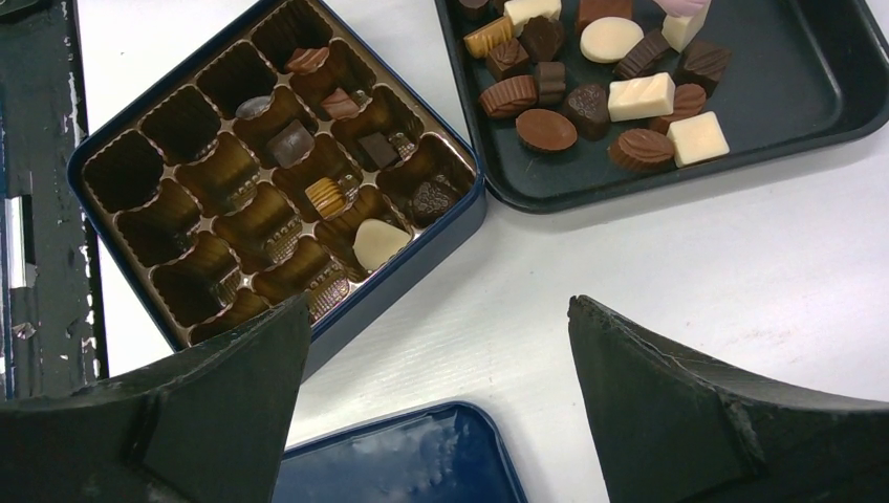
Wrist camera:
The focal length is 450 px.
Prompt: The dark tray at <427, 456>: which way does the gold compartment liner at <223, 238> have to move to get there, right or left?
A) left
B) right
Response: B) right

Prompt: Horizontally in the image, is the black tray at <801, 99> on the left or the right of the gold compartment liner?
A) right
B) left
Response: A) right

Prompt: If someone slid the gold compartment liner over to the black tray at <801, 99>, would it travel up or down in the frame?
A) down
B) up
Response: B) up

